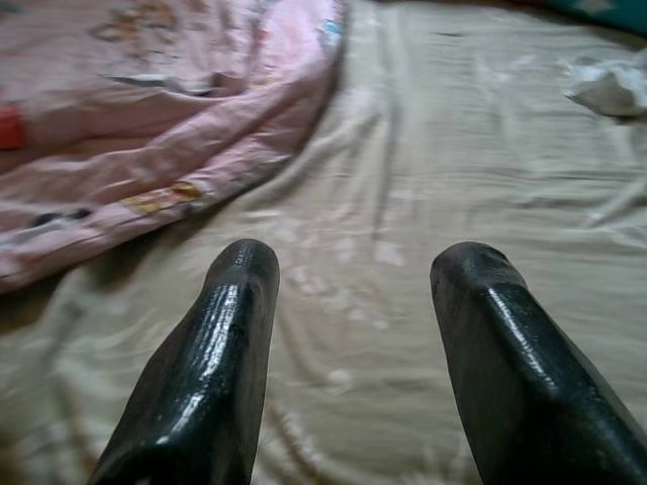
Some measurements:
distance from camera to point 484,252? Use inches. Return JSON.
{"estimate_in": 3.6}
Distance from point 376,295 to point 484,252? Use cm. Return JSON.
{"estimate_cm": 28.2}
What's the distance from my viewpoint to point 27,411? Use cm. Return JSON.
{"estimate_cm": 29.7}
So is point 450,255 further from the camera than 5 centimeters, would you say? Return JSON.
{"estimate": true}
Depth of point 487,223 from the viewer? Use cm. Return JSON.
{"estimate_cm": 43.4}
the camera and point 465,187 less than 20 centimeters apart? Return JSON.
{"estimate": false}
